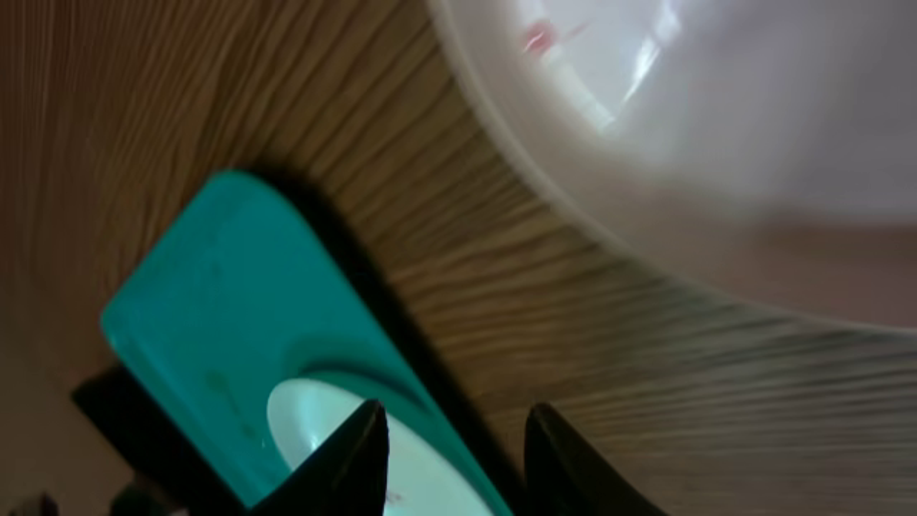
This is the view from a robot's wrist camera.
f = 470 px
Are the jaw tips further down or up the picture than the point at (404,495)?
Up.
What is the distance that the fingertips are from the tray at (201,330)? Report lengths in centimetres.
Approx. 33.6cm.
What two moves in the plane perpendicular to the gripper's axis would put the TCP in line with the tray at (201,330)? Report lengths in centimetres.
20.1cm to the left / 13.3cm down.
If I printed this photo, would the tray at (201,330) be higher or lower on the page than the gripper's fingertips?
Higher.
